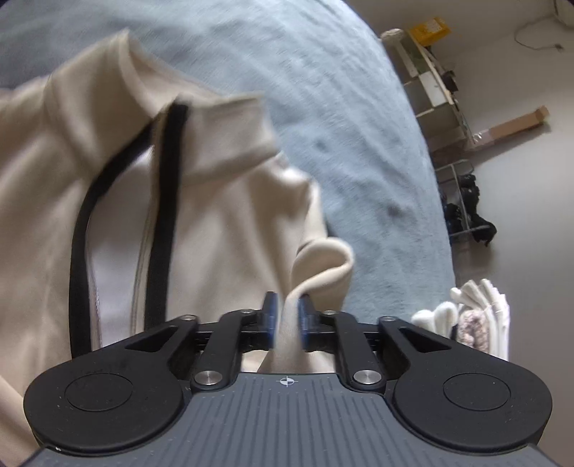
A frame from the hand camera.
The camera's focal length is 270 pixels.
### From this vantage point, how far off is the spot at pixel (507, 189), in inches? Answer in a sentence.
In this image, the depth of the spot at pixel (507, 189) is roughly 50.2 in.

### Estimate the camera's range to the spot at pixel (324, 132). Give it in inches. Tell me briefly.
The depth of the spot at pixel (324, 132) is 13.0 in.

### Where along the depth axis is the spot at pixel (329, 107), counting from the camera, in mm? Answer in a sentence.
The spot at pixel (329, 107) is at a depth of 362 mm.

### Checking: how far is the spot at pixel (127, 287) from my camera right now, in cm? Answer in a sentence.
Measured from the camera, the spot at pixel (127, 287) is 13.3 cm away.

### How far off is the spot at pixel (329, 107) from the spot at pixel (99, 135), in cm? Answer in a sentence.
The actual distance between the spot at pixel (99, 135) and the spot at pixel (329, 107) is close to 32.2 cm.

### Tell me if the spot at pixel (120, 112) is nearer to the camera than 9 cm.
No.

